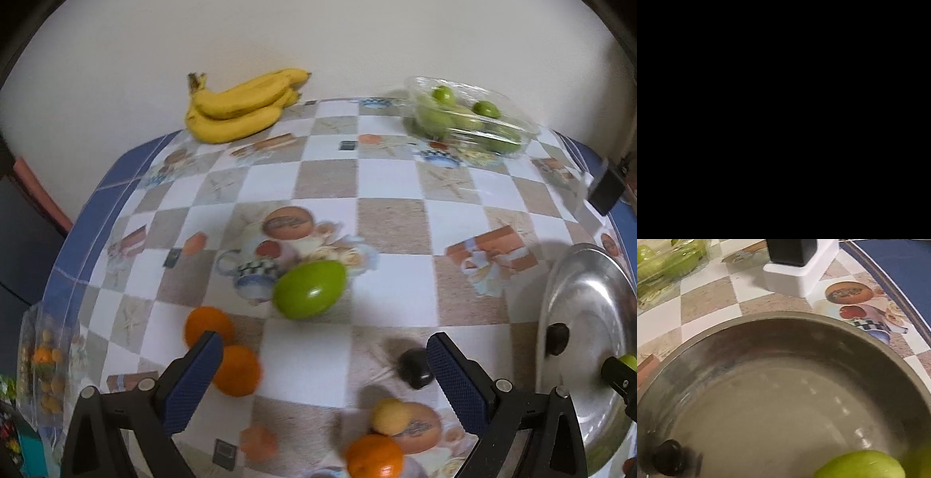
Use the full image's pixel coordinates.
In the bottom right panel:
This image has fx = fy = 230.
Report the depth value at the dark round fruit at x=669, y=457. 13.2 cm
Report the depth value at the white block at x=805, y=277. 21.0 cm
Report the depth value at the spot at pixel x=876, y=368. 15.1 cm
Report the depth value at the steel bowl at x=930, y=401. 12.1 cm
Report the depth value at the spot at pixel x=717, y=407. 16.8 cm
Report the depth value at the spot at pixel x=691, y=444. 15.4 cm
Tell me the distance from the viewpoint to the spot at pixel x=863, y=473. 10.2 cm
